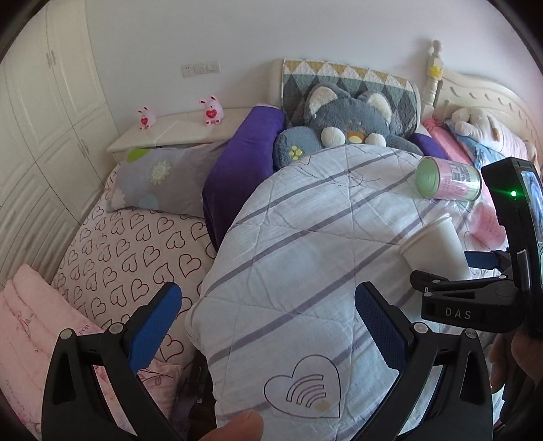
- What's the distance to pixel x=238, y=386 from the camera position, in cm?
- ~13.8 cm
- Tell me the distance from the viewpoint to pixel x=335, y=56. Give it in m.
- ~0.781 m
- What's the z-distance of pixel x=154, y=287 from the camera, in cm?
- ~65.0 cm
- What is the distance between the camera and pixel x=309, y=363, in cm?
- ~14.7 cm
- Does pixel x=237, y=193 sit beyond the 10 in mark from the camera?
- yep
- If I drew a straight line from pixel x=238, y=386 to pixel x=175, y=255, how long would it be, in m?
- ~0.672 m
